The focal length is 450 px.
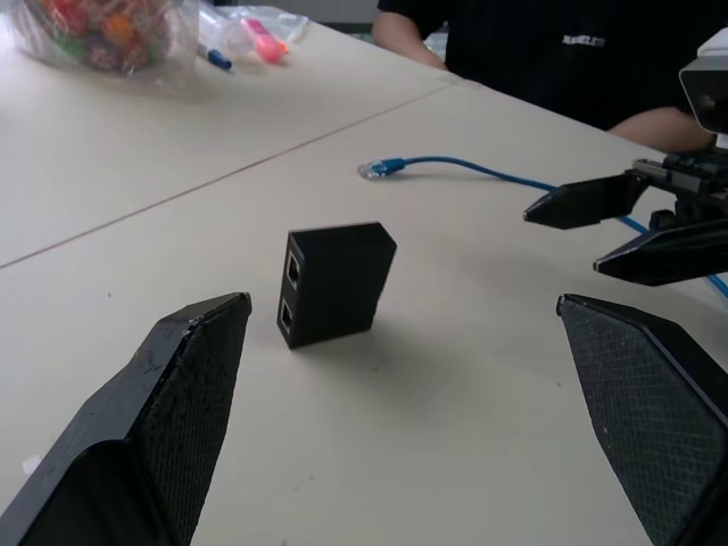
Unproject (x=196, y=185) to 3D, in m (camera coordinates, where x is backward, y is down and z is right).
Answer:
(-0.291, -0.059, -0.109)

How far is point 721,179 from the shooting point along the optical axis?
21.1 centimetres

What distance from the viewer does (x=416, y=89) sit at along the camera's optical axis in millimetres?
559

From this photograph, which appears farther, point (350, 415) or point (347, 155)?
point (347, 155)

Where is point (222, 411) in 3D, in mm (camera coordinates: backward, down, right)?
(-82, 25, -26)

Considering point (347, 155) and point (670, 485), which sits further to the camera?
point (347, 155)

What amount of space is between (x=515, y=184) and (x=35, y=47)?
0.413m

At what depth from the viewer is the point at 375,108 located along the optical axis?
474mm

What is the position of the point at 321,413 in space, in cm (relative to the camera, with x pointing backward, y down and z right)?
(-18.6, 5.7, -1.8)

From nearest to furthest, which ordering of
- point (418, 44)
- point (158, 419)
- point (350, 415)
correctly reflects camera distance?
1. point (158, 419)
2. point (350, 415)
3. point (418, 44)

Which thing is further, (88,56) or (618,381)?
(88,56)

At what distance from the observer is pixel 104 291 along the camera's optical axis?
20.9 cm

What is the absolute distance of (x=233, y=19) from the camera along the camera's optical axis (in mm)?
497

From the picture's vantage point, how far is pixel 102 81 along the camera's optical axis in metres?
0.372

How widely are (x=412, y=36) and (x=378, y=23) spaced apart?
7.5cm

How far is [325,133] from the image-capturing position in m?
0.396

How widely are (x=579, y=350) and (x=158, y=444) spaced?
0.081 meters

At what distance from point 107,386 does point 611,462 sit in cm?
8.5

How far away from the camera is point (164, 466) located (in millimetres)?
61

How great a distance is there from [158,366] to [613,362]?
0.077 m

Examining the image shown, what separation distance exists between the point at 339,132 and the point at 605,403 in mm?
364

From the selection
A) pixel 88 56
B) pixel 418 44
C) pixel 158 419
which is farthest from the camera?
pixel 418 44

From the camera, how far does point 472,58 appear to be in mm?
806
